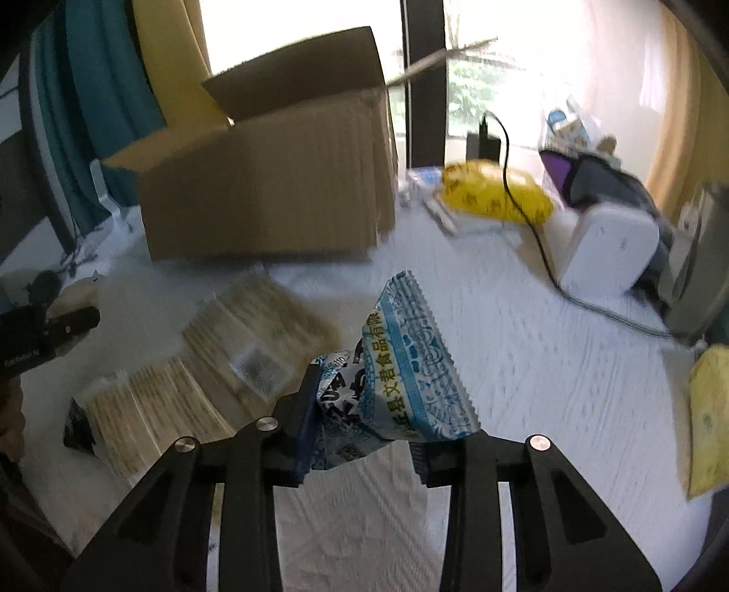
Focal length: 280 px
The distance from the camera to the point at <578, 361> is 0.162 m.
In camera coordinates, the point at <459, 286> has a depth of 0.234 m.
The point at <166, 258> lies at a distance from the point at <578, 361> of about 0.397 m.
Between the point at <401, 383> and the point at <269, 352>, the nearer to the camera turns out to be the point at <401, 383>.
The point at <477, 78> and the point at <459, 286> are 2.035 m apart.
